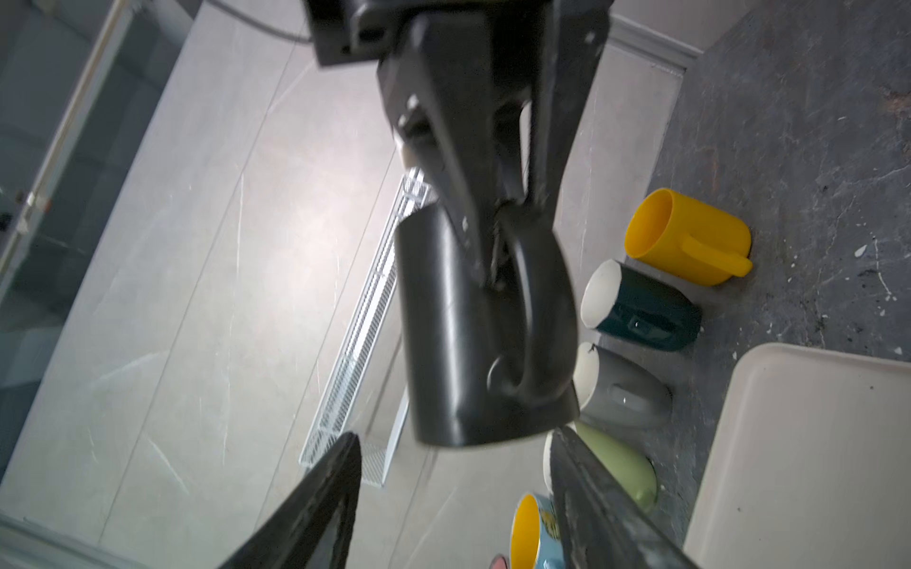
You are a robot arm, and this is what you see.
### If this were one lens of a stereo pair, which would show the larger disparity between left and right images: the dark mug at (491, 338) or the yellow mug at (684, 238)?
the dark mug

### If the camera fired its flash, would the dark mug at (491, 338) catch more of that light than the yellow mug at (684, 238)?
yes

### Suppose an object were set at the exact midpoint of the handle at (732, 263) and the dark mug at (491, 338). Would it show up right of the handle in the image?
no

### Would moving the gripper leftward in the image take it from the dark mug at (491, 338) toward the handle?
no

